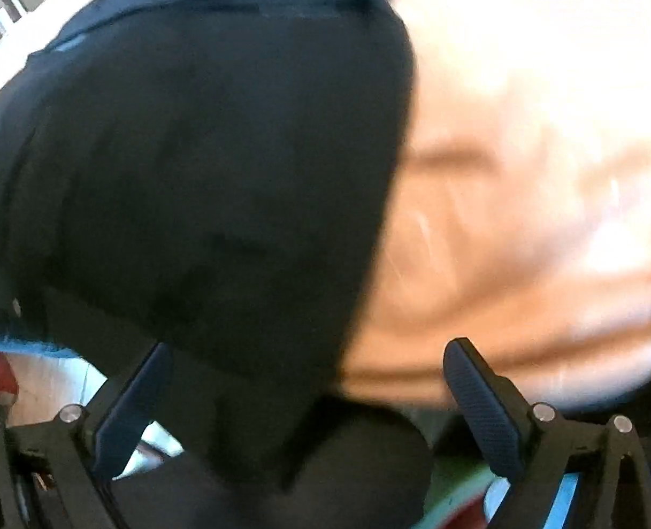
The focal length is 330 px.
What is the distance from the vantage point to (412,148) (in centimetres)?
18.3

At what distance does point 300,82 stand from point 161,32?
182 mm

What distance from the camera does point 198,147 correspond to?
0.594 ft

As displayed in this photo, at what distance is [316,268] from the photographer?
0.163 metres

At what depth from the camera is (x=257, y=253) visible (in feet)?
0.532

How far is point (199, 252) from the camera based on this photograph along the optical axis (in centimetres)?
16.2

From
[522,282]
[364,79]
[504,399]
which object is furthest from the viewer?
[364,79]

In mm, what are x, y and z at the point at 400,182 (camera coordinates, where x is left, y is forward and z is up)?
(-43, 178, 46)

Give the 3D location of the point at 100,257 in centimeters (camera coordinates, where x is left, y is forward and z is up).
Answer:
(13.4, 16.3, 0.3)

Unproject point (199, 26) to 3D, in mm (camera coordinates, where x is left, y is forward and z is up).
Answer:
(119, 237, 229)

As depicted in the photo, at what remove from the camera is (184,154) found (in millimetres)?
179

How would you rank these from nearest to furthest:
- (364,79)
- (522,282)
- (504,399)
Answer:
1. (504,399)
2. (522,282)
3. (364,79)

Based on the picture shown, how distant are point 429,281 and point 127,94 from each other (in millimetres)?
258

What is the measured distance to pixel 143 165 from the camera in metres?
0.177

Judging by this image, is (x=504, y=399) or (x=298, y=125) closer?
(x=504, y=399)

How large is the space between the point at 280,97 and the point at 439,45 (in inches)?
5.24

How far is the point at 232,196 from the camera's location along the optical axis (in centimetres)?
17.0

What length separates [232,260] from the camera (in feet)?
0.530

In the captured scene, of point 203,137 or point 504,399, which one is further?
point 203,137

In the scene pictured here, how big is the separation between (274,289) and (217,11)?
0.292 m

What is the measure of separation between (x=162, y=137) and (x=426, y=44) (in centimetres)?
20.7

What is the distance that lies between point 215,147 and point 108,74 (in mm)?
169
